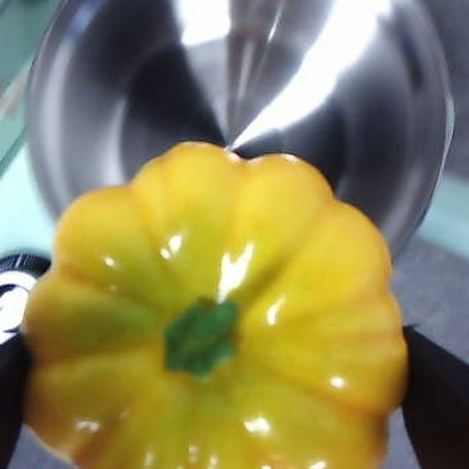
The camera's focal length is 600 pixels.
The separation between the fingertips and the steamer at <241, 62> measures 16.9 cm.
